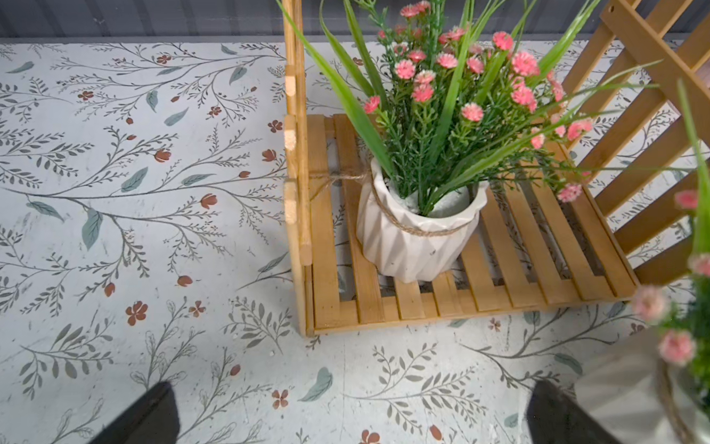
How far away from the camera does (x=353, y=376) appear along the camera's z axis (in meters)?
0.277

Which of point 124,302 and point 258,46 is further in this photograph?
point 258,46

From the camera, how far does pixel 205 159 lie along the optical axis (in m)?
0.358

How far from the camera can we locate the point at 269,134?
381mm

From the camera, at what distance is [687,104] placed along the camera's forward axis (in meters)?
0.259

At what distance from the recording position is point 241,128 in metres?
0.382

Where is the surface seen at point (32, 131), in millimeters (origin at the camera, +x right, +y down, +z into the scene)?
(-328, -87, 354)

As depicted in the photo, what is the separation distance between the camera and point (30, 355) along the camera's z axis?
26.2 cm

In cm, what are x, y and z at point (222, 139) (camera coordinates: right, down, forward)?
(-14.1, -8.2, 37.2)

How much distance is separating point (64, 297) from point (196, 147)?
164 mm

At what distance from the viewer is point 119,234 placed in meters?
0.312

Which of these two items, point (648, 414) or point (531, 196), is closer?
point (648, 414)

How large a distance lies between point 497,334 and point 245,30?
18.66 inches

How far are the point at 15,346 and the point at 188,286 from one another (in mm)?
121

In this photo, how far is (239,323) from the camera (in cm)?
28.6

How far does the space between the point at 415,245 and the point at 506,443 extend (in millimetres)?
148

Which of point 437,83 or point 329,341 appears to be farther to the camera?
point 329,341

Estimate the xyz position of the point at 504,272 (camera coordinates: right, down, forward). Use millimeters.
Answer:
(126, 38, 306)

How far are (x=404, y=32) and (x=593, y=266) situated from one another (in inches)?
10.58

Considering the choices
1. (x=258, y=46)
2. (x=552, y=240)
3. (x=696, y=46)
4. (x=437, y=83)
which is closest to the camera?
(x=437, y=83)

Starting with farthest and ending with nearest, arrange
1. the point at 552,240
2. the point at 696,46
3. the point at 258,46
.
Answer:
the point at 258,46, the point at 552,240, the point at 696,46

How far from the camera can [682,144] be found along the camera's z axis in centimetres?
26.8

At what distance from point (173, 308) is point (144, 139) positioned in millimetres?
178
